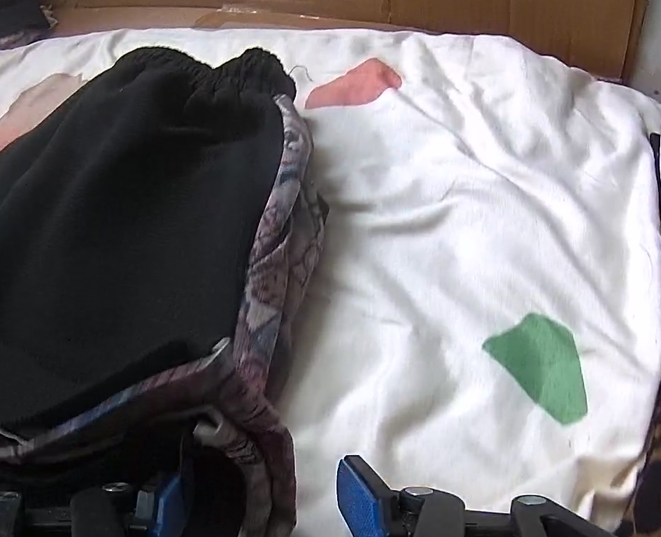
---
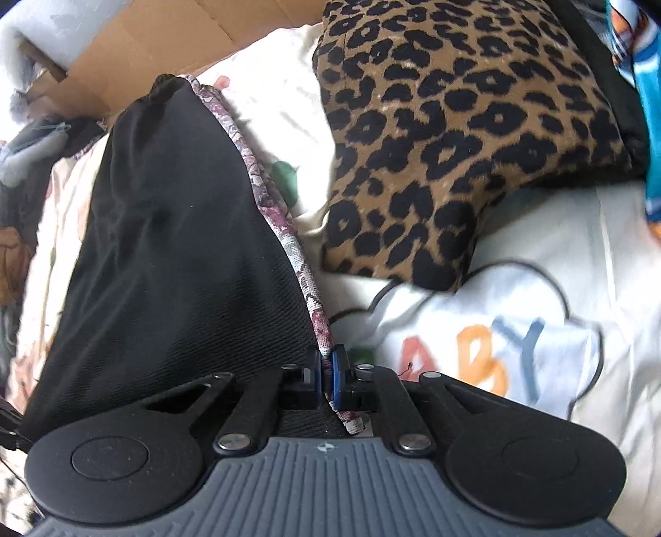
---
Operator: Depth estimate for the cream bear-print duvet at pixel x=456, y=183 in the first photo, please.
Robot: I'd say 11.2 inches.
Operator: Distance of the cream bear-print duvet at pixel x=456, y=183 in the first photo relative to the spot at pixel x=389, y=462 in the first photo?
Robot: 6.4 inches or so.
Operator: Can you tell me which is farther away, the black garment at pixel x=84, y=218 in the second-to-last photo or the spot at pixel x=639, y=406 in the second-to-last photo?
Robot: The black garment at pixel x=84, y=218 in the second-to-last photo is deeper.
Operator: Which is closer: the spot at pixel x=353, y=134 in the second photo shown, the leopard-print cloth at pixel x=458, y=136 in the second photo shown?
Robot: The leopard-print cloth at pixel x=458, y=136 in the second photo shown.
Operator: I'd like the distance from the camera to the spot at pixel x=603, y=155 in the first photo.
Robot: About 11.8 inches.
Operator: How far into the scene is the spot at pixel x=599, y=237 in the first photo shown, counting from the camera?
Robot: Roughly 10.0 inches.
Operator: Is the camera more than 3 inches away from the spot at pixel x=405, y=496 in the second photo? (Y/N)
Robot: N.
